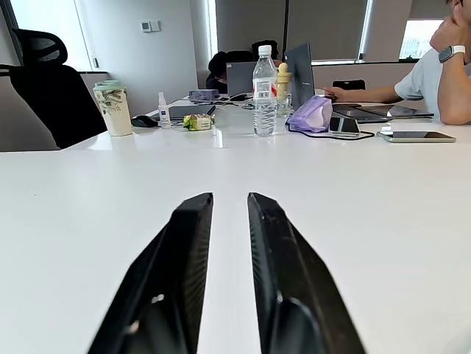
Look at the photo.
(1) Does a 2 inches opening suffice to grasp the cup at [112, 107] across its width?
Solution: No.
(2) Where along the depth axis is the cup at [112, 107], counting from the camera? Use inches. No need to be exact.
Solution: About 26 inches.
